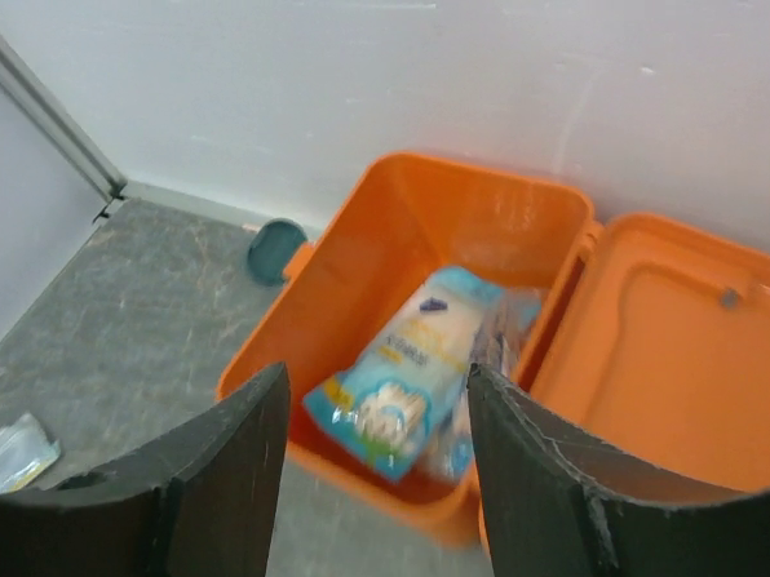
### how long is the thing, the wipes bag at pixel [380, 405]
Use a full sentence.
The physical length of the wipes bag at pixel [380, 405] comes to roughly 17cm.

